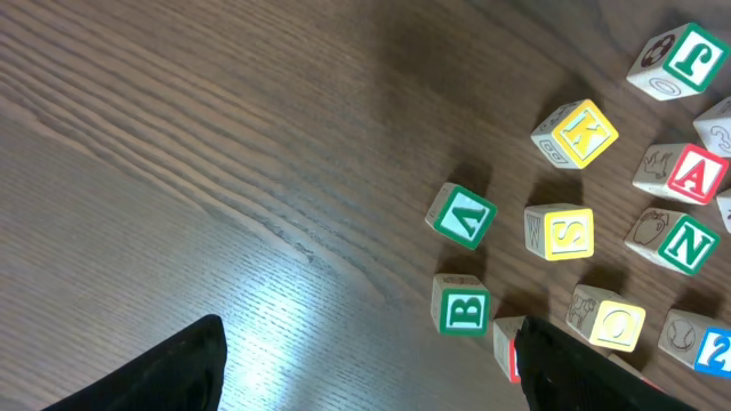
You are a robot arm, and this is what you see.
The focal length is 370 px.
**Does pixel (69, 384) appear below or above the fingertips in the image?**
Below.

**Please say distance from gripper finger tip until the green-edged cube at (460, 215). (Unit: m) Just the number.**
0.142

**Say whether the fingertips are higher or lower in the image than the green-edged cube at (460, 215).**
Lower.

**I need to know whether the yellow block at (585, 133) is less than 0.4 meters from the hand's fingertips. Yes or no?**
Yes.

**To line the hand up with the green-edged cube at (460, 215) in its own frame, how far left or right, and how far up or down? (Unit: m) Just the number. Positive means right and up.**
[0.056, -0.031]

